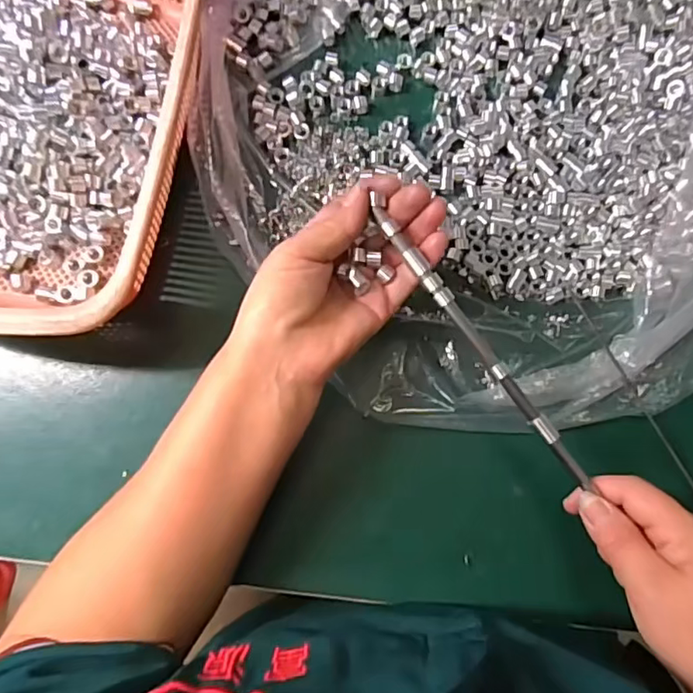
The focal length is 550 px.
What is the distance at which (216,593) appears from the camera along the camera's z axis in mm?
341

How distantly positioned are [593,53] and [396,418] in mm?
322

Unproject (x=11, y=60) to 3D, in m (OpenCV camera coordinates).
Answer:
(-0.212, -0.185, 0.371)

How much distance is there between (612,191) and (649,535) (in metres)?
0.25

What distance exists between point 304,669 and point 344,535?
0.14 meters

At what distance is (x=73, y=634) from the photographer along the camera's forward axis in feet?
1.02

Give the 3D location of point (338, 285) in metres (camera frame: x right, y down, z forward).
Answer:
(-0.002, -0.039, 0.343)

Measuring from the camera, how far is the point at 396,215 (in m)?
0.33

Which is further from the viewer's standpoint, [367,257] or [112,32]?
[112,32]

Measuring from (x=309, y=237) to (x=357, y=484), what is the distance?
0.565ft

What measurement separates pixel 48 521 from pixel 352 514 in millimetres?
198

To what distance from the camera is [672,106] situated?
0.39 meters

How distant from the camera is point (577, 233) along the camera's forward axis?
0.39m

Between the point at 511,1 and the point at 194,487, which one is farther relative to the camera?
the point at 511,1

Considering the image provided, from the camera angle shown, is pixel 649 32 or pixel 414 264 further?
pixel 649 32

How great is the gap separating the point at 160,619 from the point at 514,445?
23.9 centimetres

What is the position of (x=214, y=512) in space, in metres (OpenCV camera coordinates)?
(-0.069, 0.090, 0.312)

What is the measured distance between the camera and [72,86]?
1.251 ft

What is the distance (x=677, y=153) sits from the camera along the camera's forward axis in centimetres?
38.3

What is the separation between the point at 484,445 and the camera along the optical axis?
14.90 inches

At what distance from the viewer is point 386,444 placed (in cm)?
38.1
